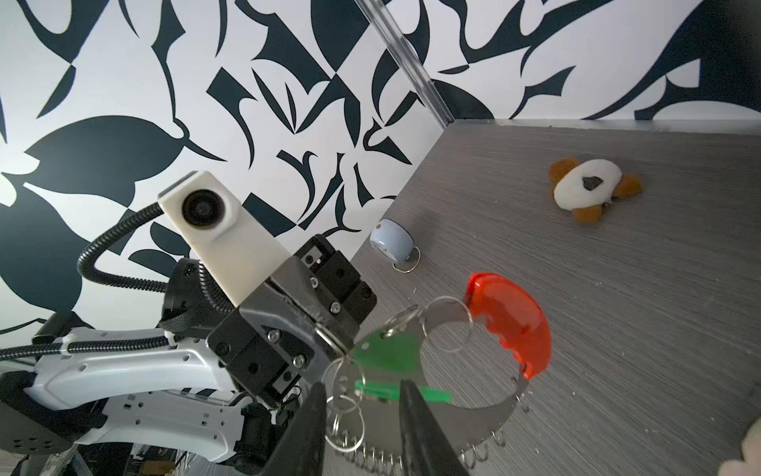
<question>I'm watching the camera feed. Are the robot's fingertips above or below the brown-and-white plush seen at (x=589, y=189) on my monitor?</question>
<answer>The robot's fingertips appear below the brown-and-white plush seen at (x=589, y=189) in the picture.</answer>
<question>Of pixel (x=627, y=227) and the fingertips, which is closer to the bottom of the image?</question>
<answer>The fingertips are closer to the bottom edge than pixel (x=627, y=227).</answer>
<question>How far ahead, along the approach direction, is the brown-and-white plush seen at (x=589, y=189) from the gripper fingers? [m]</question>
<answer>Approx. 0.277 meters.</answer>
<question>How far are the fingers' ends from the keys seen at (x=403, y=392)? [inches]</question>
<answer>Close to 0.7 inches.</answer>
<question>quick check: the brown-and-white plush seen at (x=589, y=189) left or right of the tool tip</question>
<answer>Right, I think.</answer>
